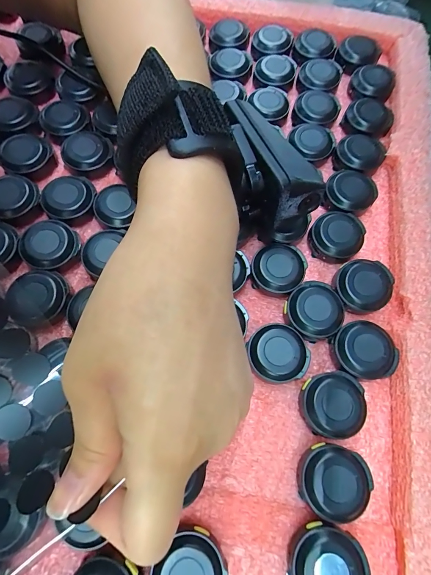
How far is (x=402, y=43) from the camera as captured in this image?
0.23m

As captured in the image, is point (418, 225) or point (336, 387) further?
point (418, 225)

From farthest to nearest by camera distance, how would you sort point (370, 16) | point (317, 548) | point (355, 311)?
point (370, 16), point (355, 311), point (317, 548)

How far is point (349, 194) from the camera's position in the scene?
0.18 m

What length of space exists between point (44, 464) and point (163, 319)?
8.4cm

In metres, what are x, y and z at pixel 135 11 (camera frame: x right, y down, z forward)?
(-0.043, -0.148, 0.167)

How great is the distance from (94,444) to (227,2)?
0.30 meters

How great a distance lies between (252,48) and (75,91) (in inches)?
5.22

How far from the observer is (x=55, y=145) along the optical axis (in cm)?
19.7

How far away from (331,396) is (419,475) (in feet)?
0.15

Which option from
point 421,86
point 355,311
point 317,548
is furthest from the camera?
point 421,86

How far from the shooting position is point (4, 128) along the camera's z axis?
0.637 ft

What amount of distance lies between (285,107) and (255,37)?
0.07 metres

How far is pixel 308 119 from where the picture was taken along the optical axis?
0.20m

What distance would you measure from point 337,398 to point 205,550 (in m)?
0.08

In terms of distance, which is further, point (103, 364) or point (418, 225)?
point (418, 225)

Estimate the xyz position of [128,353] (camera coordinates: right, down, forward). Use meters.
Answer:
(-0.025, 0.019, 0.089)

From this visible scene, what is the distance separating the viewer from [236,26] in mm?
229

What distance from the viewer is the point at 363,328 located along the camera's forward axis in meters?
0.16

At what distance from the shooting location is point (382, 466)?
0.14 meters

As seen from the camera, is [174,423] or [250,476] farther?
[250,476]

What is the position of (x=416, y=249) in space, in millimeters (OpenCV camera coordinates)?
(110, -21, 171)

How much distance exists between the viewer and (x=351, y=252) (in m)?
0.17
